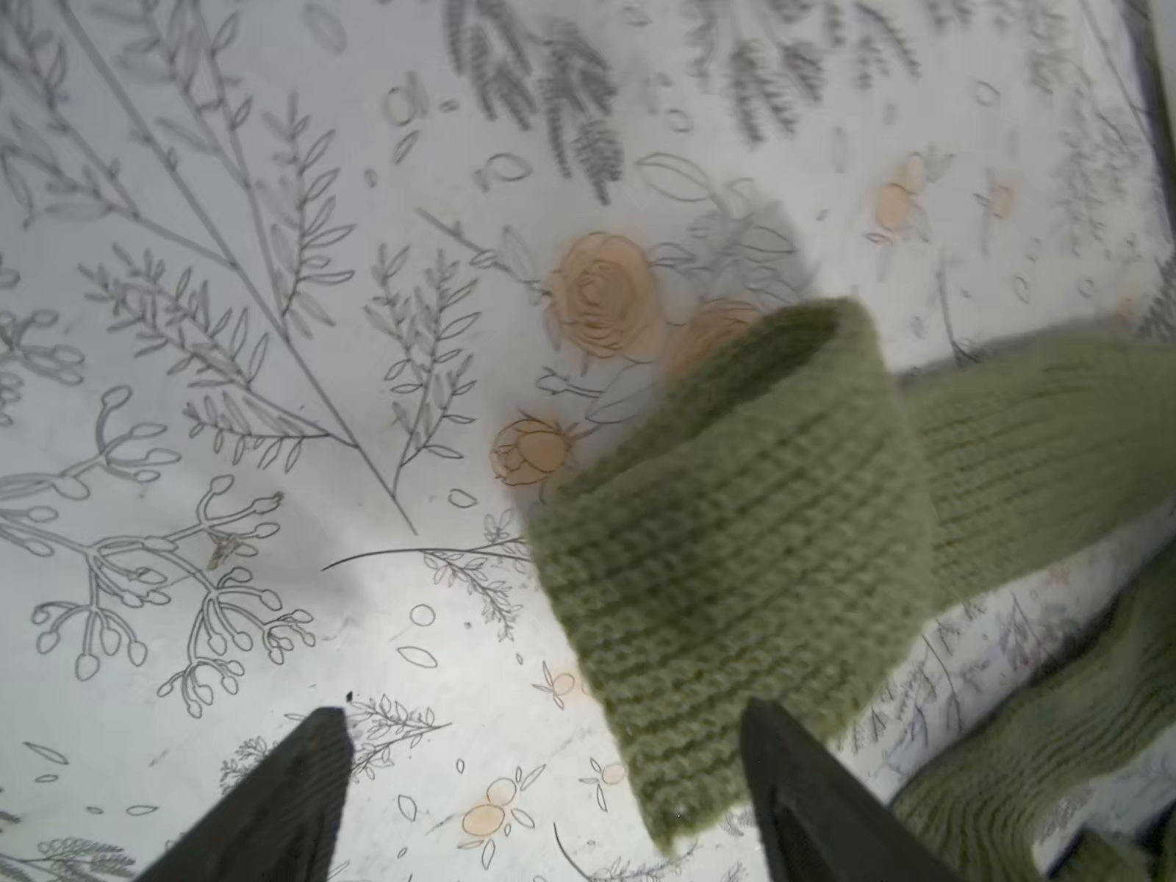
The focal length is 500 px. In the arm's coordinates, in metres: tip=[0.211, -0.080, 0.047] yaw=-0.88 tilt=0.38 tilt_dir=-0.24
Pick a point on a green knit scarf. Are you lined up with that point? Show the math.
Green knit scarf: at (1075, 727)
Where the gripper would land: (492, 607)
Gap right in the picture ~ 0.265 m
Gap up in the picture ~ -0.101 m
Picture right, in the arm's axes = (cos(yaw), sin(yaw)) = (cos(-0.88), sin(-0.88)) = (0.637, -0.771)
Picture up, in the arm's axes = (-sin(yaw), cos(yaw)) = (0.771, 0.637)
Move = gap right * picture right + gap up * picture up = 0.265 * (0.637, -0.771) + (-0.101) * (0.771, 0.637) = (0.091, -0.269) m
Target = tip + move = (0.211, -0.080) + (0.091, -0.269) = (0.302, -0.349) m
Length of the move = sqrt(0.091**2 + (-0.269)**2) = 0.284 m
Lined up (within 0.02 m)? 0.284 >= 0.02, so no
